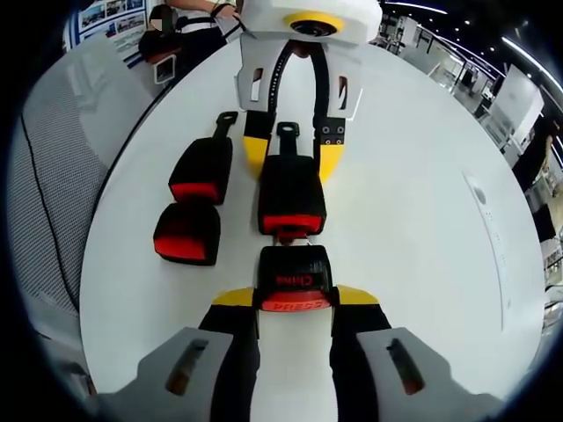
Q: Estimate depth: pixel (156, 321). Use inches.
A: Roughly 4.1 in.
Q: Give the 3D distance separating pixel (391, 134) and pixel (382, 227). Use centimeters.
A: Somewhere around 17.9 cm.
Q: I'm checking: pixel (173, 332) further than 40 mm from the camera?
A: Yes.
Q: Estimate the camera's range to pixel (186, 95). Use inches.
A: Somewhere near 11.2 in.
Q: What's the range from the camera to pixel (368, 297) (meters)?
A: It's 0.087 m away.
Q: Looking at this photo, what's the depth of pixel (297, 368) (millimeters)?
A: 101 mm or so.
